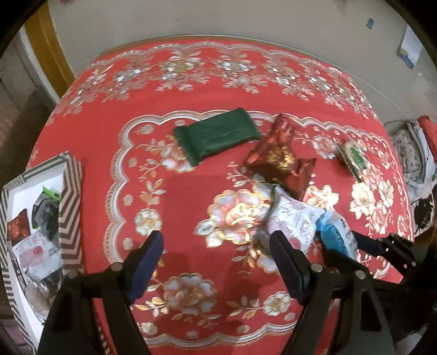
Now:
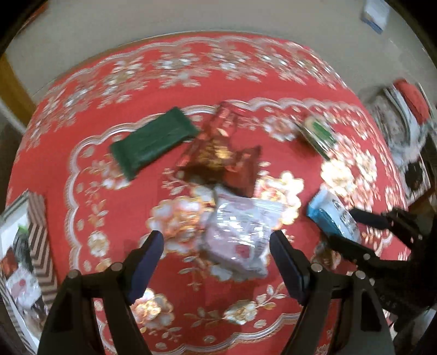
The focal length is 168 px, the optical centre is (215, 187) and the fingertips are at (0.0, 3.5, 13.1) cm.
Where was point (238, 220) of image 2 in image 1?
[293, 217]
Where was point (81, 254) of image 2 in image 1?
[122, 229]
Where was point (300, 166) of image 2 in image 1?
[337, 182]
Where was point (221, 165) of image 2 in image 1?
[287, 169]
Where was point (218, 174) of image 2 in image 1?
[283, 176]
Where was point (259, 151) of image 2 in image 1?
[314, 163]
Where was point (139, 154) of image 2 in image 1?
[207, 143]
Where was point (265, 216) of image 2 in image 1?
[312, 217]
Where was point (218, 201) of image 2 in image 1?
[280, 199]
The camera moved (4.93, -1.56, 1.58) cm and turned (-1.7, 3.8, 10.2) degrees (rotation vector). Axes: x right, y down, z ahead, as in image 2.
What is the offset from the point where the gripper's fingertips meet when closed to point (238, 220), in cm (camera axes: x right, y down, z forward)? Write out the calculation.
In image 1: (293, 217)
Lens distortion: too large to triangulate
Estimated depth: about 13.6 cm
Right of the camera = (x - centre x) * depth / focal length = (238 - 215) * 13.6 / 168 = 1.9 cm
Down from the camera = (y - centre y) * depth / focal length = (220 - 187) * 13.6 / 168 = 2.7 cm
Offset = (right, down, depth) - fingertips = (1.9, 2.7, 13.6) - (0.0, 3.5, 13.1) = (1.9, -0.8, 0.5) cm
If I closed now, would that point be between the fingertips? maybe
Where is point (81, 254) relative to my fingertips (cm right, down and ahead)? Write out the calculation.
In image 1: (122, 229)
Lens distortion: too large to triangulate
Estimated depth: about 12.6 cm
Right of the camera: about -14.5 cm
Down from the camera: about 7.1 cm
Offset = (right, down, depth) - fingertips = (-14.5, 7.1, 12.6) - (0.0, 3.5, 13.1) = (-14.5, 3.6, -0.5) cm
If I closed now, would that point be between the fingertips? no
